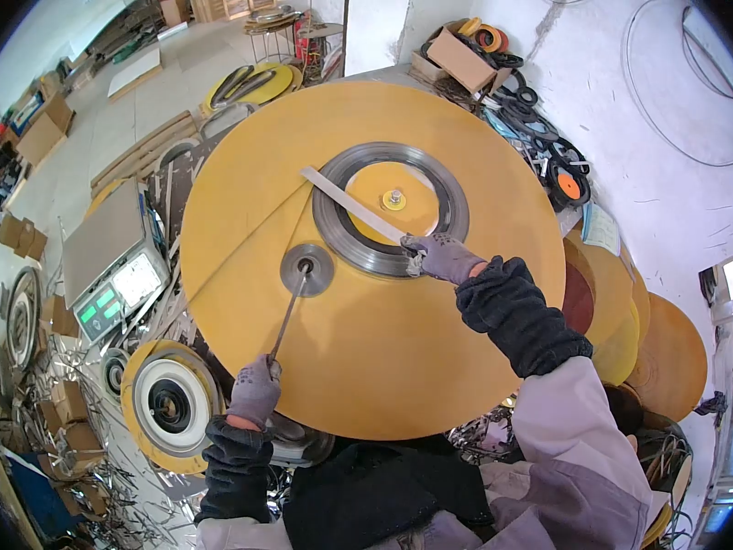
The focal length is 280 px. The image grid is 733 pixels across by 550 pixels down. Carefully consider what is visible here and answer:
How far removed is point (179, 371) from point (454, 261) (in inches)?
22.07

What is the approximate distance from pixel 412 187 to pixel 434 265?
0.853ft

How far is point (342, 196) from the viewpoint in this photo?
0.572 meters

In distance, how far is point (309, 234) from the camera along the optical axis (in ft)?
1.841

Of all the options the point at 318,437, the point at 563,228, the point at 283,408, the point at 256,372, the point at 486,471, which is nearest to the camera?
the point at 486,471

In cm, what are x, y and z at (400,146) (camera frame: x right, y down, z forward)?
(7.8, -29.6, 60.4)

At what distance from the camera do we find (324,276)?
0.538 metres

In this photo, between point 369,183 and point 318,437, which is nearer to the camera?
point 318,437

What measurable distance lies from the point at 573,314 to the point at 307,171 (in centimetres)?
127.8

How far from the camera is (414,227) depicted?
57.2 centimetres

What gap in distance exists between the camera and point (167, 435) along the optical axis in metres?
0.406

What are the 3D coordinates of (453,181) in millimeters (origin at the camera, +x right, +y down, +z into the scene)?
(205, -220, 621)

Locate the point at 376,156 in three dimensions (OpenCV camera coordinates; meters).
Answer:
(0.025, -0.284, 0.633)

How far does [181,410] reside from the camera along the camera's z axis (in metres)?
0.433

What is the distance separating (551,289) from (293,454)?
69.8 cm

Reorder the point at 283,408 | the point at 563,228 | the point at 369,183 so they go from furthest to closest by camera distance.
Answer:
the point at 563,228 → the point at 369,183 → the point at 283,408

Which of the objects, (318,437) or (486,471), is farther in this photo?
(318,437)

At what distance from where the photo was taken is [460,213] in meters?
0.611

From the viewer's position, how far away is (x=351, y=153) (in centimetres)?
60.9

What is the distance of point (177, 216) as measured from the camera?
24.41 inches

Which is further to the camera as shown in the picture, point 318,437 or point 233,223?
point 233,223

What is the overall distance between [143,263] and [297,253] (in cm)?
39.3

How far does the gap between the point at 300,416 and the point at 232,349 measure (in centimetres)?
20.2
